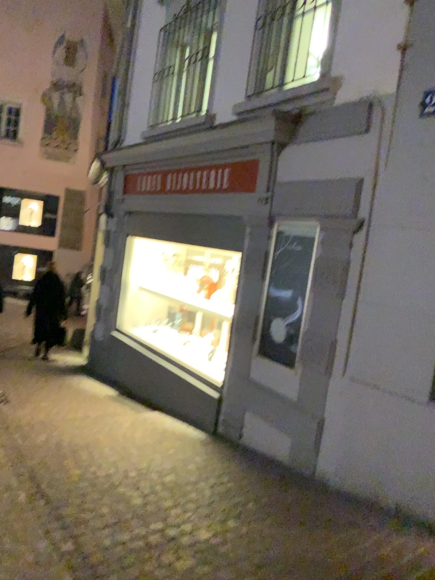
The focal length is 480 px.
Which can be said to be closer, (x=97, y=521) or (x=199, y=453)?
(x=97, y=521)

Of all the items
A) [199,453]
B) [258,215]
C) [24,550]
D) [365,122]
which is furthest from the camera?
[258,215]

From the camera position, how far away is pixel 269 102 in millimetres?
3869

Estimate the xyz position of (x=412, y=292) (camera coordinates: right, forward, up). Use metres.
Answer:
(1.16, 2.86, -0.05)

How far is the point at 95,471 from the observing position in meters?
3.32

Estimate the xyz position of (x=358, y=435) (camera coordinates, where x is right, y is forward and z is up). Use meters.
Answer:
(0.90, 3.05, -0.96)

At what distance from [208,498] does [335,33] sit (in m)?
3.30

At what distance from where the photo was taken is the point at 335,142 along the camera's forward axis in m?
3.39

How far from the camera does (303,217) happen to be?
3.58 m

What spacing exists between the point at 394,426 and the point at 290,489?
80 cm

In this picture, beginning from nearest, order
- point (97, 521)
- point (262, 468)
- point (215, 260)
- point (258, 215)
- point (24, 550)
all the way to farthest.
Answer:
point (24, 550)
point (97, 521)
point (262, 468)
point (258, 215)
point (215, 260)

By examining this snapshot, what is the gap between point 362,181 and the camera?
3.17m

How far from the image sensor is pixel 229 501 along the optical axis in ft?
9.64

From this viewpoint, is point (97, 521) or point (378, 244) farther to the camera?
point (378, 244)

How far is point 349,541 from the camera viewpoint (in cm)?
252

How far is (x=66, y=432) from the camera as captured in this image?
4.11m

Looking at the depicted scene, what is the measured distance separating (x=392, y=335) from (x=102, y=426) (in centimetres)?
272

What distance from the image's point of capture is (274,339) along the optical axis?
3.81 m

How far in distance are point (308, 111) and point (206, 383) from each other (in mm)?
2719

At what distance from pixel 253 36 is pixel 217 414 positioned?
3375 mm

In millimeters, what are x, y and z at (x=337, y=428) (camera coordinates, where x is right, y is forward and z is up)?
(791, 3148, -946)

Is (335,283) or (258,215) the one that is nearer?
(335,283)

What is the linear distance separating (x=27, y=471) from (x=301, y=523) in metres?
1.86
